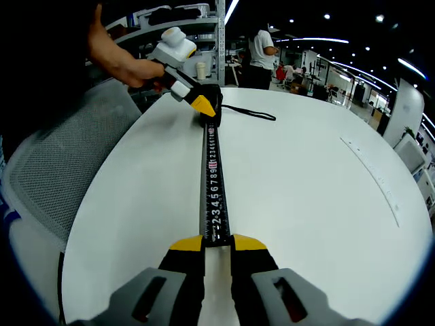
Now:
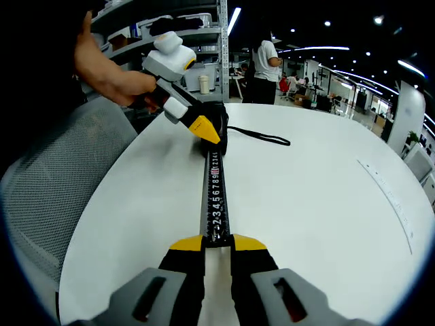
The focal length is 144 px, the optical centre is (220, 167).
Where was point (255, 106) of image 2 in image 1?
[250, 90]
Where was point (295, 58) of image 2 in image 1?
[293, 47]
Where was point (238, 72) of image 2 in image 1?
[234, 59]
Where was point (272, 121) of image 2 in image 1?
[263, 103]
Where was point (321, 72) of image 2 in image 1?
[319, 62]
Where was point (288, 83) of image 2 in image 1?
[285, 72]
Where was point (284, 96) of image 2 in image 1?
[280, 84]
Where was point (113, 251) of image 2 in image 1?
[124, 201]
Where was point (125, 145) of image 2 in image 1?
[131, 123]
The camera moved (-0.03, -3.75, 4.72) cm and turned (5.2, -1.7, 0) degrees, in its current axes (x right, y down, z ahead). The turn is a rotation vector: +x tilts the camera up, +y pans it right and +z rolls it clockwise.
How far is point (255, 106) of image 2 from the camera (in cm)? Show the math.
Match in image 1: (250, 90)
Lens distortion: too large to triangulate
Depth ≈ 54.2 cm
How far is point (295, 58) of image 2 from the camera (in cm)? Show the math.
Match in image 1: (293, 47)
Lens distortion: too large to triangulate
Depth ≈ 396.5 cm
